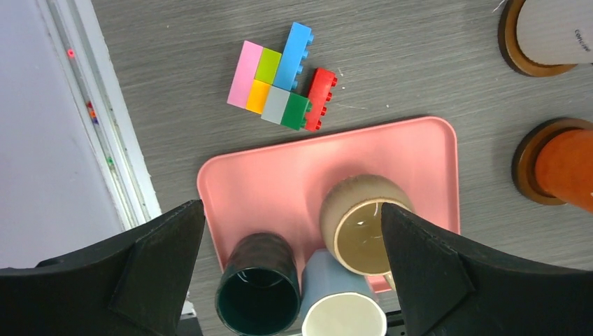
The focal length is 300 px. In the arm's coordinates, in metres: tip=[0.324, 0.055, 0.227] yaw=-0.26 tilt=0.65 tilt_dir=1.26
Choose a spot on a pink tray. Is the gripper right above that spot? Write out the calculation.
Pink tray: pixel (264, 185)
Going straight down, the gripper lands at: (287, 145)
Error right in the image ≈ -0.028 m
Error up in the image ≈ -0.050 m
Image right, in the arm's axes = (cos(yaw), sin(yaw)) = (cos(-0.26), sin(-0.26)) = (0.966, -0.257)
Image up, in the arm's axes = (-sin(yaw), cos(yaw)) = (0.257, 0.966)
Move = error right × image right + error up × image up = -0.028 × (0.966, -0.257) + (-0.050) × (0.257, 0.966) = (-0.040, -0.041) m
Goal = tip + move = (0.324, 0.055) + (-0.040, -0.041) = (0.284, 0.014) m
Distance to move = √((-0.040)² + (-0.041)²) = 0.057 m
Lined up (within 0.02 m)? 0.057 ≥ 0.02, so no
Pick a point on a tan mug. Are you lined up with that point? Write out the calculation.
Tan mug: pixel (351, 206)
Going straight down, the gripper lands at: (287, 145)
Error right in the image ≈ 0.059 m
Error up in the image ≈ -0.047 m
Image right, in the arm's axes = (cos(yaw), sin(yaw)) = (cos(-0.26), sin(-0.26)) = (0.966, -0.257)
Image up, in the arm's axes = (-sin(yaw), cos(yaw)) = (0.257, 0.966)
Move = error right × image right + error up × image up = 0.059 × (0.966, -0.257) + (-0.047) × (0.257, 0.966) = (0.045, -0.061) m
Goal = tip + move = (0.324, 0.055) + (0.045, -0.061) = (0.369, -0.006) m
Distance to move = √(0.045² + (-0.061)²) = 0.076 m
Lined up (within 0.02 m)? 0.076 ≥ 0.02, so no
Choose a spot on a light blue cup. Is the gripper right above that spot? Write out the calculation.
Light blue cup: pixel (340, 309)
Going straight down, the gripper lands at: (287, 145)
Error right in the image ≈ 0.048 m
Error up in the image ≈ -0.143 m
Image right, in the arm's axes = (cos(yaw), sin(yaw)) = (cos(-0.26), sin(-0.26)) = (0.966, -0.257)
Image up, in the arm's axes = (-sin(yaw), cos(yaw)) = (0.257, 0.966)
Move = error right × image right + error up × image up = 0.048 × (0.966, -0.257) + (-0.143) × (0.257, 0.966) = (0.010, -0.150) m
Goal = tip + move = (0.324, 0.055) + (0.010, -0.150) = (0.334, -0.095) m
Distance to move = √(0.010² + (-0.150)²) = 0.150 m
Lined up (within 0.02 m)? 0.150 ≥ 0.02, so no
